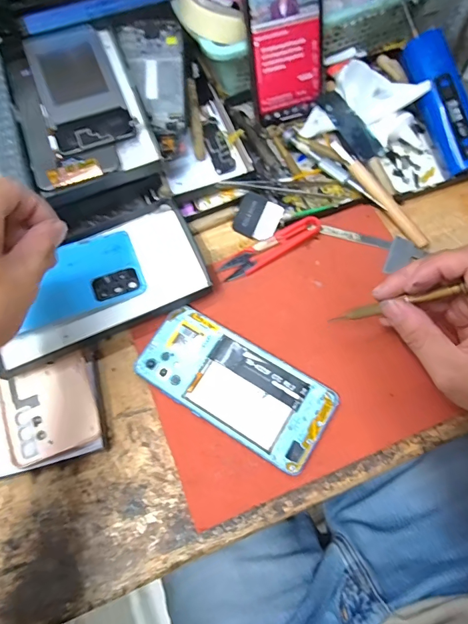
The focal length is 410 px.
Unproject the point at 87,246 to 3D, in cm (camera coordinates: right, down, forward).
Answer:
(-13.3, -5.9, 36.9)

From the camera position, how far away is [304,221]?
0.379m

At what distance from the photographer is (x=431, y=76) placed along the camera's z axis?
37.1 centimetres

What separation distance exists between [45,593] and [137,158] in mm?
343

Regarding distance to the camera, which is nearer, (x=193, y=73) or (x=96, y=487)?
(x=96, y=487)

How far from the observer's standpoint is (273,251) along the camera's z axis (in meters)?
0.372

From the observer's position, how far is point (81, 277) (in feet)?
1.160

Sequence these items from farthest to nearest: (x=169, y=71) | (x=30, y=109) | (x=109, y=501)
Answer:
(x=169, y=71)
(x=30, y=109)
(x=109, y=501)

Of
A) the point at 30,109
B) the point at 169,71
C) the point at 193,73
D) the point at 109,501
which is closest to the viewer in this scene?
the point at 109,501

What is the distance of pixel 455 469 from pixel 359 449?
0.223 m

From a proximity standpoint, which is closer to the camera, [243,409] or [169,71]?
[243,409]

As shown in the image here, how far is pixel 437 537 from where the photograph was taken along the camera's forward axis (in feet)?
1.386

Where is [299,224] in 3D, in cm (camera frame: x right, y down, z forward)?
(6.0, -8.0, 37.8)

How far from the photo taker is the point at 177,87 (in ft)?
1.291

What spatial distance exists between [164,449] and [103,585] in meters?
0.100

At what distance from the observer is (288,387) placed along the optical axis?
323 mm

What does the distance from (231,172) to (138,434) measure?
25.7cm

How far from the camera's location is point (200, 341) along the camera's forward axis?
34.3 cm

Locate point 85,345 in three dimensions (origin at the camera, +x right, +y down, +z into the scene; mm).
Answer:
(-127, 29, 349)

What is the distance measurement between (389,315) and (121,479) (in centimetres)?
23.5

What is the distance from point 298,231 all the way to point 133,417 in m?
0.218

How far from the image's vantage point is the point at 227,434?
0.314 m

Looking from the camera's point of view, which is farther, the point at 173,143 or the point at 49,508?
the point at 173,143
